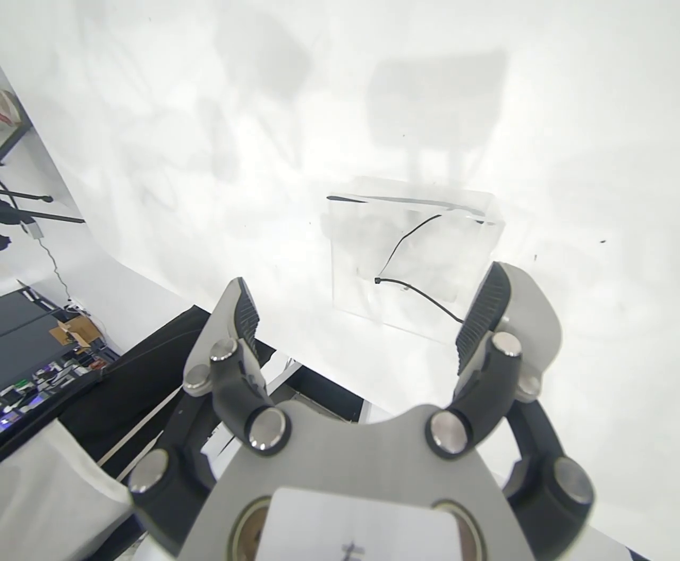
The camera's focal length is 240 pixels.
- depth excess of the point at [608, 389] over the point at [535, 105]: 59 millimetres
- depth excess of the point at [519, 183] over the point at [202, 495]: 71 millimetres
- depth excess of the point at [102, 336] over the point at [390, 270]: 3098 millimetres
- the point at [396, 70] z distance from camera: 128 millimetres
- true distance the point at [519, 183] to the point at [202, 495]: 180 millimetres
